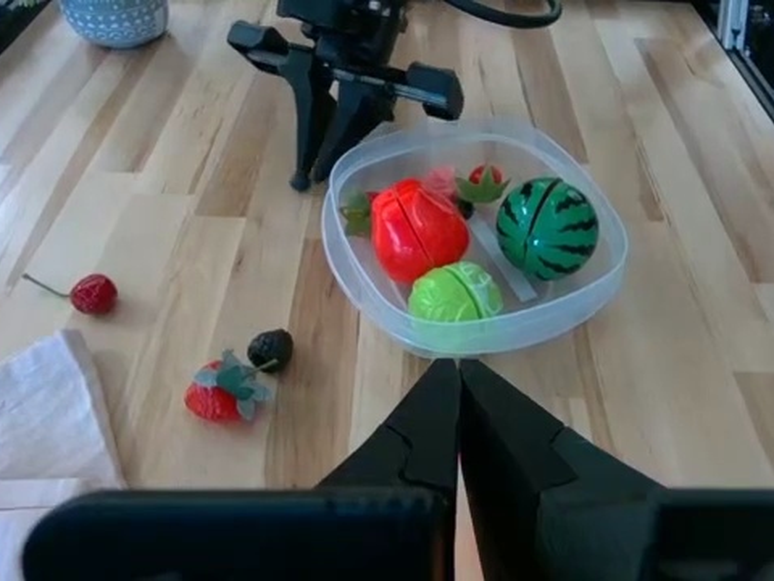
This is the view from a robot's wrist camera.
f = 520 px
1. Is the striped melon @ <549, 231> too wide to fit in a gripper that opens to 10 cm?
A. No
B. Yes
A
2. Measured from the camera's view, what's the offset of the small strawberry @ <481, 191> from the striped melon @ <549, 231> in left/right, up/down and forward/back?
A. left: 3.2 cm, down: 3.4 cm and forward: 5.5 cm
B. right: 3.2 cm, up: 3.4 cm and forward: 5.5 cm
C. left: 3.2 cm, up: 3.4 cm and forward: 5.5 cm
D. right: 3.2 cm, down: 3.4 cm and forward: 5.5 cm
C
